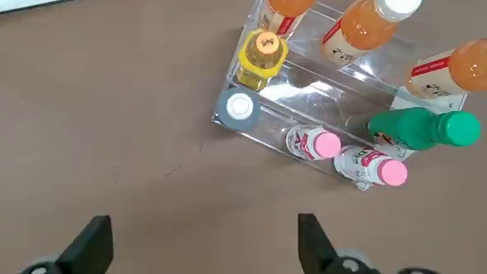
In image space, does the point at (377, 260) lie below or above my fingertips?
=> Below.
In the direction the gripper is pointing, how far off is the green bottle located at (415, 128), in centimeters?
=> 30.1 cm.
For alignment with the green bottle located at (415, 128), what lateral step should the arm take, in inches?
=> Right by 11.1 in.
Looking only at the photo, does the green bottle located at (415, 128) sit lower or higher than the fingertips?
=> Higher.
